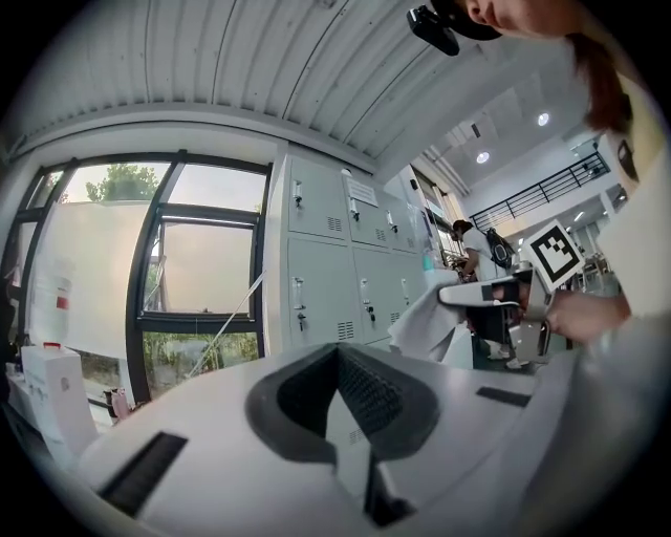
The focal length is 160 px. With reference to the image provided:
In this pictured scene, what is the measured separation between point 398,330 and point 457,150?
21.273 ft

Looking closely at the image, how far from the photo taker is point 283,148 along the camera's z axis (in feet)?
4.182

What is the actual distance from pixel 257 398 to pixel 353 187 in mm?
975

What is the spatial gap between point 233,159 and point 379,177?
1786 mm

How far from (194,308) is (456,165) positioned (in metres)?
7.494

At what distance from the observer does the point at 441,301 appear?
204 millimetres

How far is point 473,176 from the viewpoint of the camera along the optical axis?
15.016 feet

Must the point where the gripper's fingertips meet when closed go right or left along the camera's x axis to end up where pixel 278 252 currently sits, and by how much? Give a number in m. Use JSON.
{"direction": "left", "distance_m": 0.220}

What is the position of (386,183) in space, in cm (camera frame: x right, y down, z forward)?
(70.6, -121.9, 204.2)

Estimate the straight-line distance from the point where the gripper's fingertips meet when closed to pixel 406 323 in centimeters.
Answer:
13.6

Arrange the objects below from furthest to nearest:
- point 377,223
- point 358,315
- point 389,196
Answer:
point 389,196, point 377,223, point 358,315

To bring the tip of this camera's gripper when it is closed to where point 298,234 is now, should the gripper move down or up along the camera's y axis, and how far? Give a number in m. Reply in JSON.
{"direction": "up", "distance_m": 0.183}

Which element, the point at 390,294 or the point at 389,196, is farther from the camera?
the point at 389,196

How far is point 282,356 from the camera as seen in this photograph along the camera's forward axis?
0.286 feet

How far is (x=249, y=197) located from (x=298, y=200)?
110.6cm

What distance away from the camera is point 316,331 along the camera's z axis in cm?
51.0

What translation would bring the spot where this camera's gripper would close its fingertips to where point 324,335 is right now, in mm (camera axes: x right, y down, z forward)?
(-51, 179, 412)

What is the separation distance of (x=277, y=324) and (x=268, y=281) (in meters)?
0.300

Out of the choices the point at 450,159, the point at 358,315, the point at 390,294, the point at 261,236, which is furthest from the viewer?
the point at 450,159

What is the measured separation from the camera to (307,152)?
1463 millimetres

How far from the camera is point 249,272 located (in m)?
1.225

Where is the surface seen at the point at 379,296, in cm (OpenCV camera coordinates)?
(19.4, 12.9, 70.6)

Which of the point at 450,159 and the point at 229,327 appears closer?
the point at 229,327

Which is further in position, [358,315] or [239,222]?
[239,222]

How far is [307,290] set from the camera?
541 millimetres

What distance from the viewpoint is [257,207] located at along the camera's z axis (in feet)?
4.482

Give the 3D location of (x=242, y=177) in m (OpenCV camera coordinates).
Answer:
(-0.975, -0.939, 1.365)
